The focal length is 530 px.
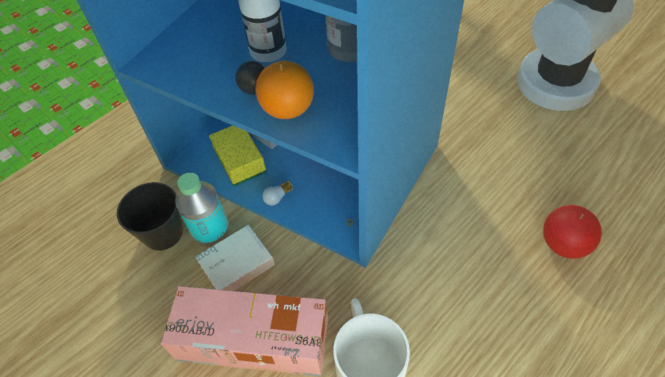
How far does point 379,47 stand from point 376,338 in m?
0.415

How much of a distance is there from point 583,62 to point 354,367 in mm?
634

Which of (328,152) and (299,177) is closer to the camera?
(328,152)

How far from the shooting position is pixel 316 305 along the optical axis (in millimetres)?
686

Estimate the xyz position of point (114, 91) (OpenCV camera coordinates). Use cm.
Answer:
(-99.7, -44.4, 240.7)

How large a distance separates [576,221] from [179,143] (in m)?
0.648

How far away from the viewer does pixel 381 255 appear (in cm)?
80.4

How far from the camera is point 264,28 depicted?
68.0 cm

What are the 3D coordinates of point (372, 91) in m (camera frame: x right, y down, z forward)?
(0.038, -0.093, 0.504)

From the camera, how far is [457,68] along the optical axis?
3.379 ft

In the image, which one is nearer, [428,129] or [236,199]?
[428,129]

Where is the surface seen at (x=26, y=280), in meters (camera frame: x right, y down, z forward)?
(-0.471, 0.142, 0.808)

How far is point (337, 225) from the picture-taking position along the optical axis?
0.826m

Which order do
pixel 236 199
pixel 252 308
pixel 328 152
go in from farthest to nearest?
pixel 236 199 → pixel 252 308 → pixel 328 152

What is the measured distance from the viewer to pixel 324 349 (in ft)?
2.362

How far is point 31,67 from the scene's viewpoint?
2531 mm

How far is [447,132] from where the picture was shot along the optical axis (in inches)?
36.94

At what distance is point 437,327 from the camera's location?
0.735m

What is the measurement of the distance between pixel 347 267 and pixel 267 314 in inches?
6.35

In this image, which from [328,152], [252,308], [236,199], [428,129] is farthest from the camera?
[236,199]

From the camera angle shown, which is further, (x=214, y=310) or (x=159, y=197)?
(x=159, y=197)

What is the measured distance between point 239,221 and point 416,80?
0.382 meters

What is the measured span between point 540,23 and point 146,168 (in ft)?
2.342
